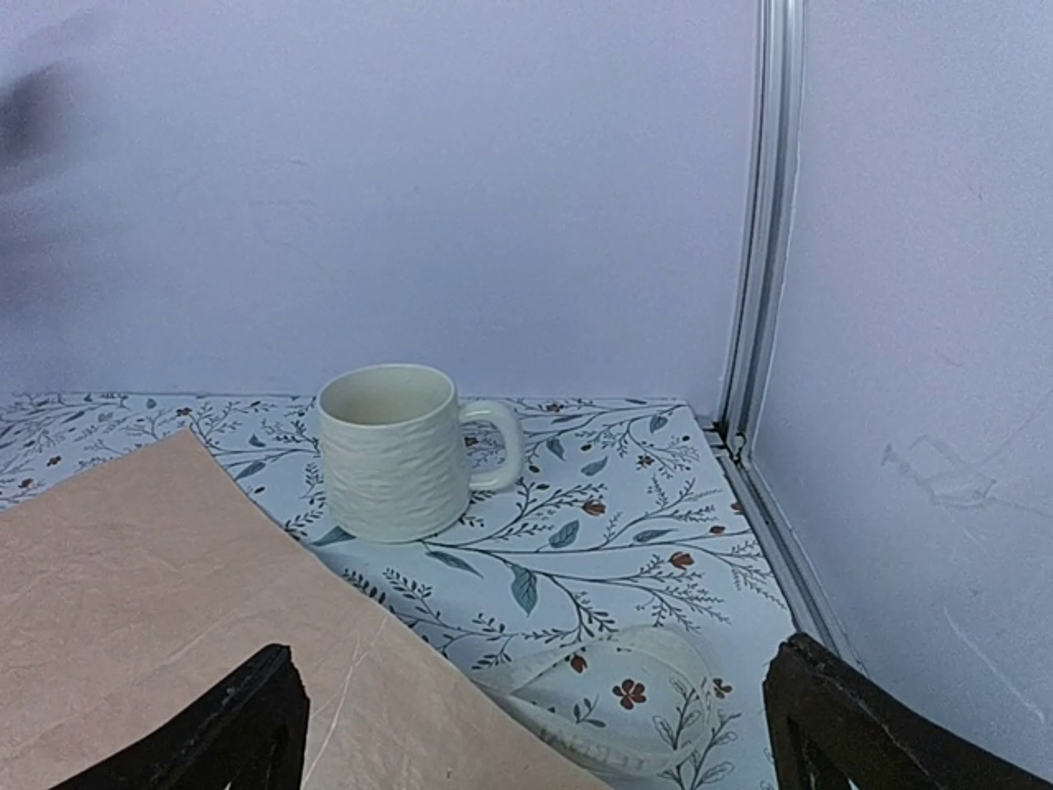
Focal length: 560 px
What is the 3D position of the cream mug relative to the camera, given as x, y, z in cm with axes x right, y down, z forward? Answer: (-7.5, 5.2, 31.8)
